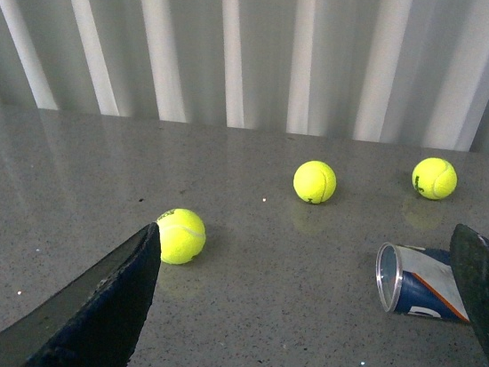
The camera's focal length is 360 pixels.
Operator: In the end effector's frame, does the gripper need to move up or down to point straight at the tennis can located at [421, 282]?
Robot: Down
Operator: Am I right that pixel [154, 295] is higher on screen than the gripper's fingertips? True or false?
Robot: False
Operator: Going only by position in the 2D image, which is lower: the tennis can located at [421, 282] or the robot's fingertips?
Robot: The tennis can located at [421, 282]
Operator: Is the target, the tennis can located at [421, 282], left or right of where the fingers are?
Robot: Right
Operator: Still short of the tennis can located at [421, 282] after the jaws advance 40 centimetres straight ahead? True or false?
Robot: False
